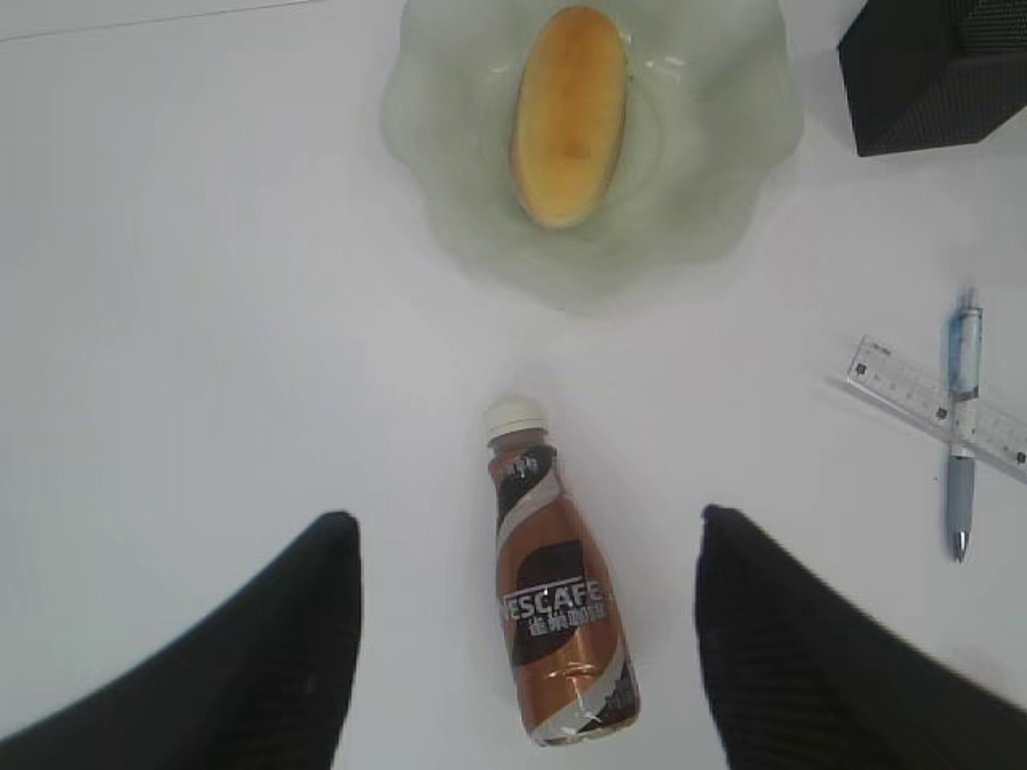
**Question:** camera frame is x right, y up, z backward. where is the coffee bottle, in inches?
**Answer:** 0.7, -4.5, -14.6

